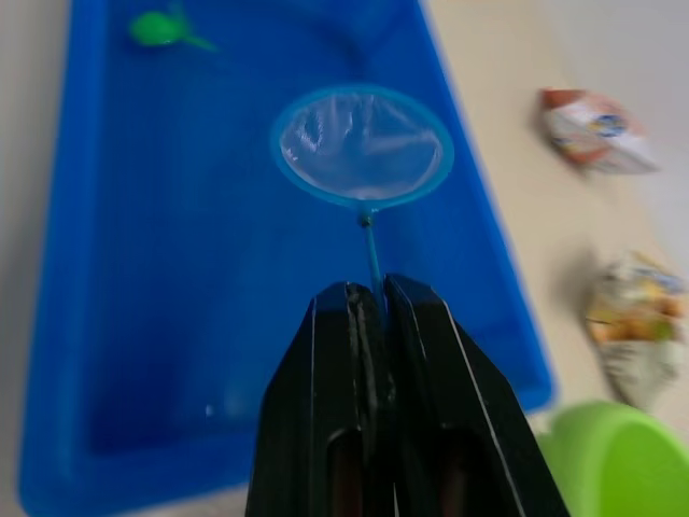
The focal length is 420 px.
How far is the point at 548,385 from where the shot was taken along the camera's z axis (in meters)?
0.208

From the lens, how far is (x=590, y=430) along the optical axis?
0.593ft

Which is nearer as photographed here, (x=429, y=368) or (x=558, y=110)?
(x=429, y=368)

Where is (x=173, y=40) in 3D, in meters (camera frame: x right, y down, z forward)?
(-0.096, -0.121, 0.236)

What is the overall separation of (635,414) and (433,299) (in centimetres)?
17.6

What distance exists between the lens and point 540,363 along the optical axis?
0.210 meters

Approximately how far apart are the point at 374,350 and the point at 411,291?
17 mm

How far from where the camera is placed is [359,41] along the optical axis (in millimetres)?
312

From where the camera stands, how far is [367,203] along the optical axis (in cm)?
16.7

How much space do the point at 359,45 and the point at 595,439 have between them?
0.949 feet

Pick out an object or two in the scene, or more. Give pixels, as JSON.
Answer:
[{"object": "net", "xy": [362, 145]}]

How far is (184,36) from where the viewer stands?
9.65 inches

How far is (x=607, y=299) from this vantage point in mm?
378

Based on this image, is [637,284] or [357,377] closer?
[357,377]

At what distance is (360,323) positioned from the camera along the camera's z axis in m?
0.072

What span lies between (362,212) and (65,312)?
105mm

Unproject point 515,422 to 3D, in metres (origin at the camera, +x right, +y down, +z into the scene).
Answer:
(0.024, 0.023, 0.059)

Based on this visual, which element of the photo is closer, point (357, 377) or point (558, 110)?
point (357, 377)
